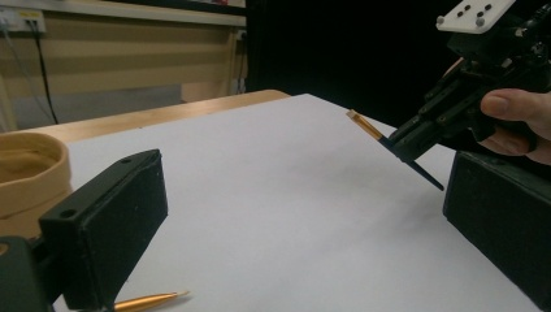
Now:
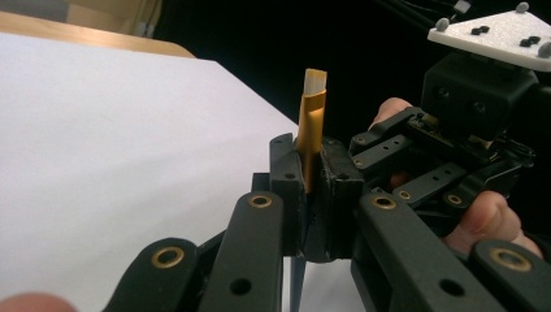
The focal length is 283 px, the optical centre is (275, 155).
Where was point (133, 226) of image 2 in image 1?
[290, 236]
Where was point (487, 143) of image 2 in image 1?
moved
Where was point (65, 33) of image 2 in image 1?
[199, 108]
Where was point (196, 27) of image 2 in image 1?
[279, 68]
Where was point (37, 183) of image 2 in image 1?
[224, 214]
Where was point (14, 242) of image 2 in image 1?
[226, 252]
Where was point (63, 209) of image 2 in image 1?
[244, 229]
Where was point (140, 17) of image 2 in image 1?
[233, 75]
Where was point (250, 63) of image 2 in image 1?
[334, 83]
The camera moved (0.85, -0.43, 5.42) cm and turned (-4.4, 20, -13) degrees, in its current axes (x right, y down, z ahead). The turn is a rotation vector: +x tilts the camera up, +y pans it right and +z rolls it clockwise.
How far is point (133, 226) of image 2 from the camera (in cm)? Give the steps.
In image 1: (290, 236)
Lens distortion: small
Corrected for the turn = (290, 236) rotated by (4.4, -20, 13) degrees = (173, 206)
Shift in x = 173 - 133 = 40 px
Pixels from centre = 173 - 275 = -102 px
Depth = (focal length · move right - pixels from centre · move ahead) / shift = (283 · 0.85 - (-102) · 5.42) / 40 = (240.55 - (-552.84)) / 40 = 793.39 / 40 = 19.8 cm
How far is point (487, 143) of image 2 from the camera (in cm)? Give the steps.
In image 1: it moved, so can't triangulate
Depth by eye ≈ 14.6 cm
